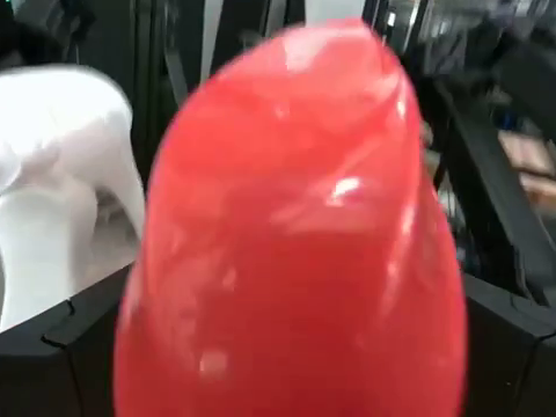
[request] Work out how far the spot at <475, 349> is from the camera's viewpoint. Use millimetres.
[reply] I'd estimate 73 millimeters.
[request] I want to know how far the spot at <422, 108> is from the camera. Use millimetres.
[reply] About 365 millimeters from the camera.
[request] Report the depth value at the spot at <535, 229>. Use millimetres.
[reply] Around 283 millimeters.
